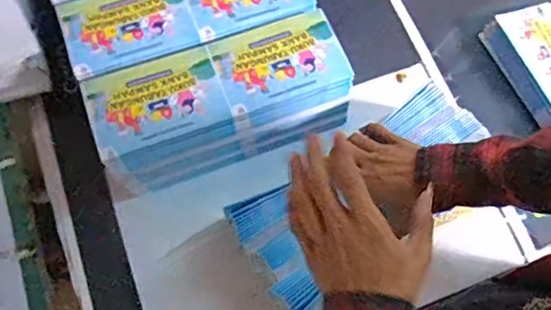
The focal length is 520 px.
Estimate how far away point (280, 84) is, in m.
0.623
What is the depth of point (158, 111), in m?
0.600
